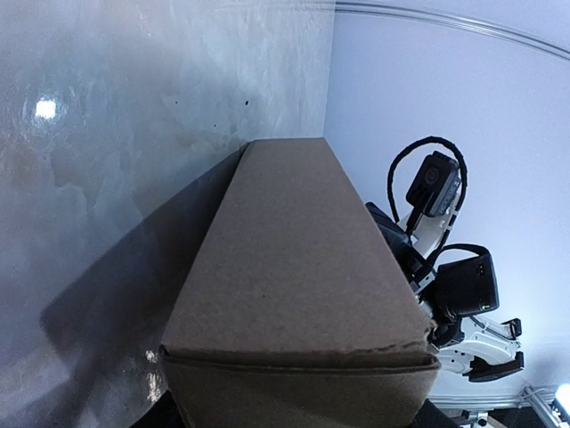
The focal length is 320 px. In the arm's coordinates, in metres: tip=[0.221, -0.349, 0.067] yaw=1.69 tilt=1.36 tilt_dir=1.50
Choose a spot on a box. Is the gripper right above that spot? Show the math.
Box: at (297, 327)
Where the gripper would land: (133, 330)
Offset right in the picture ≈ -0.012 m (measured in the arm's xy plane; from this camera angle, the point appears right of the landing spot)
Offset up in the picture ≈ 0.045 m
Picture right, in the arm's axes = (cos(yaw), sin(yaw)) = (cos(1.69), sin(1.69)) = (-0.119, 0.993)
Picture up, in the arm's axes = (-sin(yaw), cos(yaw)) = (-0.993, -0.119)
Move = offset right × picture right + offset up × picture up = -0.012 × (-0.119, 0.993) + 0.045 × (-0.993, -0.119) = (-0.043, -0.017) m
New position = tip + move = (0.221, -0.349) + (-0.043, -0.017) = (0.178, -0.366) m
Length of the move = √((-0.043)² + (-0.017)²) = 0.046 m
Lined up (within 0.02 m)? 0.046 ≥ 0.02, so no
